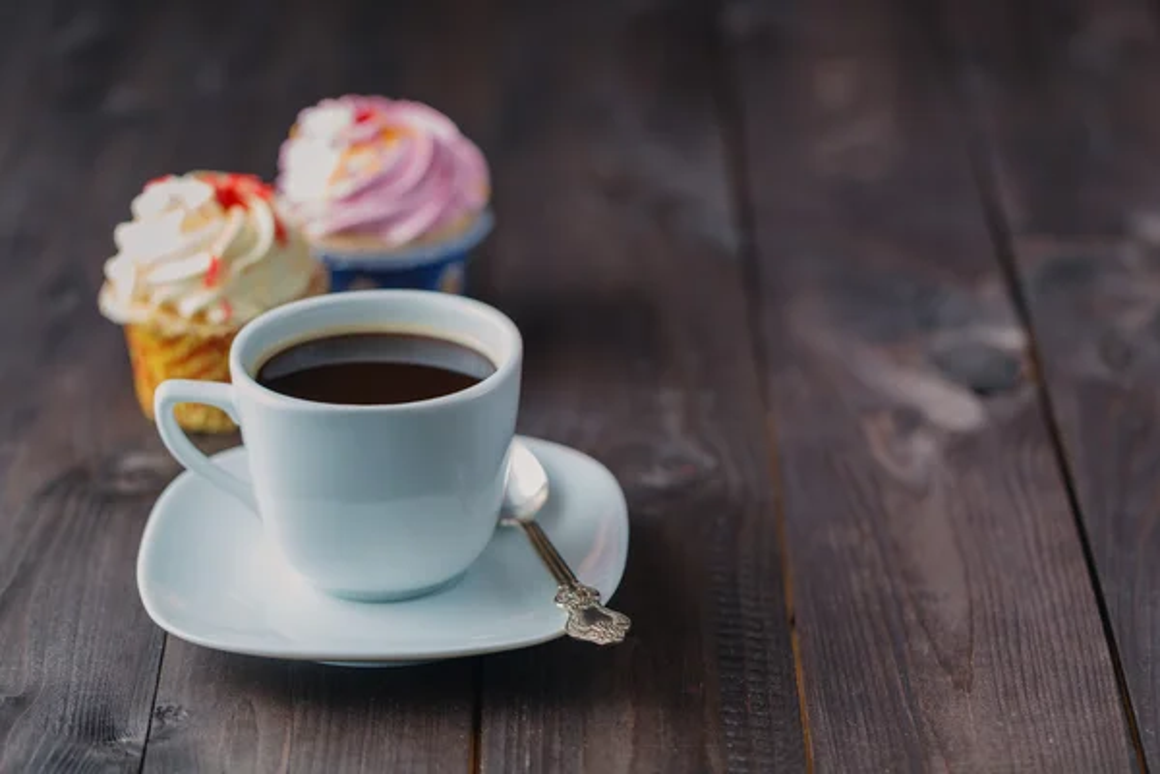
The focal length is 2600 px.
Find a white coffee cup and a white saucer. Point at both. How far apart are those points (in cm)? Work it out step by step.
White coffee cup: pixel (368, 457), depth ≈ 72.2 cm
White saucer: pixel (308, 624), depth ≈ 74.2 cm
Offset in the image plane ≈ 5.2 cm
Depth offset = 74.2 − 72.2 = 2.0 cm
Total distance = √(offset in the image plane² + depth offset²) = √(5.2² + 2.0²) = 5.6 cm
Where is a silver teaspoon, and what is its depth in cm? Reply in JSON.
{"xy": [559, 569], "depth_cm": 76.2}
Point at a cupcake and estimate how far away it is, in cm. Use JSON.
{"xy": [200, 279], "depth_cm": 87.2}
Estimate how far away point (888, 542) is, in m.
0.829
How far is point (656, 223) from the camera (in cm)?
105.7
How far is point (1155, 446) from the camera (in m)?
0.888
